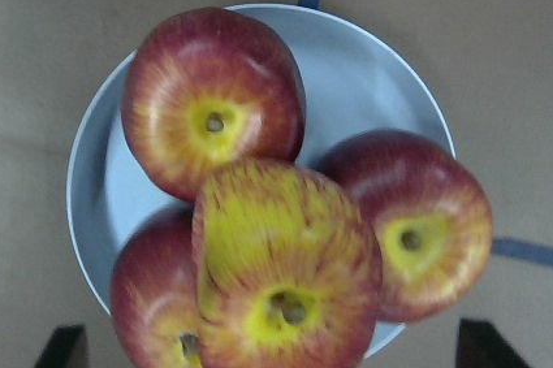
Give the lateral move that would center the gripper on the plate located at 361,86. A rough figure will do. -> 2 inches right
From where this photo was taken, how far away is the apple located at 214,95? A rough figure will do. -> 9 inches
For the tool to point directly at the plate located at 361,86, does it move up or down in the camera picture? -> up
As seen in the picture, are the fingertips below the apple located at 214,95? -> yes
